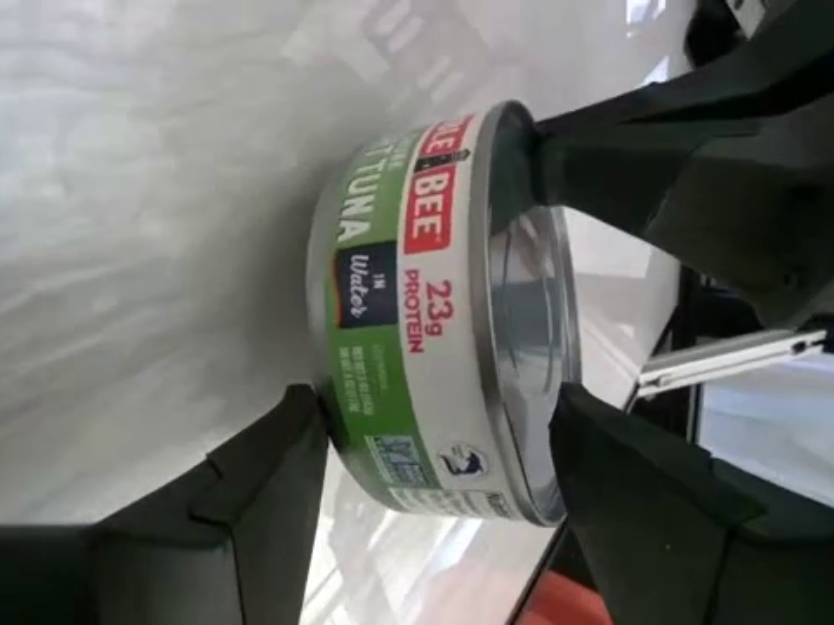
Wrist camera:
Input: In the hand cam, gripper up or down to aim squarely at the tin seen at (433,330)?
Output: up
